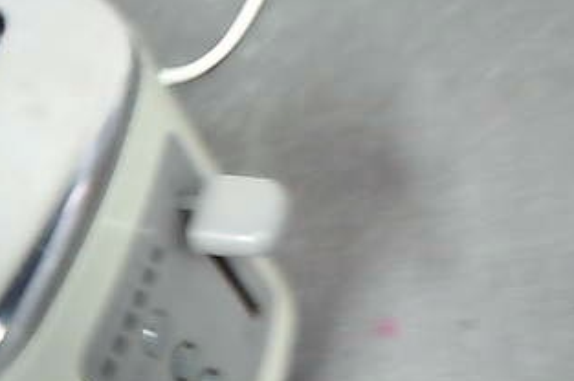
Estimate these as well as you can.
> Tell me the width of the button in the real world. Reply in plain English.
My estimate is 3.0 centimetres.
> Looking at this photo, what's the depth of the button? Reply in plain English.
The depth is 26.0 centimetres.
